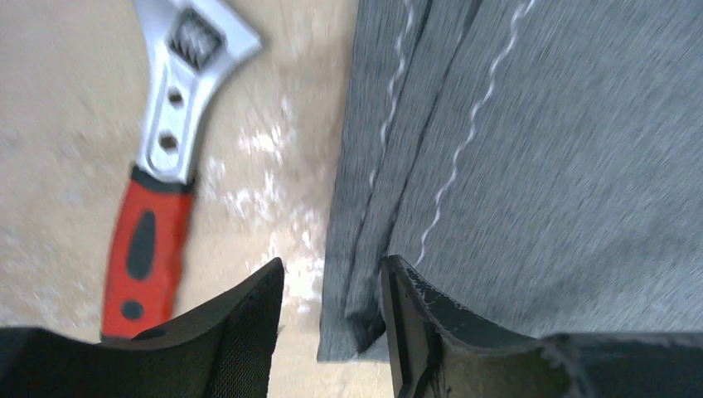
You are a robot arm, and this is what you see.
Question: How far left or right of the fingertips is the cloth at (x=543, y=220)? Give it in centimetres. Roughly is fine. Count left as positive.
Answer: -11

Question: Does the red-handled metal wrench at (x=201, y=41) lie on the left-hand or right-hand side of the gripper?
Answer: left

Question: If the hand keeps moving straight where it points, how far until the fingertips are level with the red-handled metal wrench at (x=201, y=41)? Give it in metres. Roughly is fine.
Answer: 0.07

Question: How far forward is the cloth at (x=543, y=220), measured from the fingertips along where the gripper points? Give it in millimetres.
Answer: 45

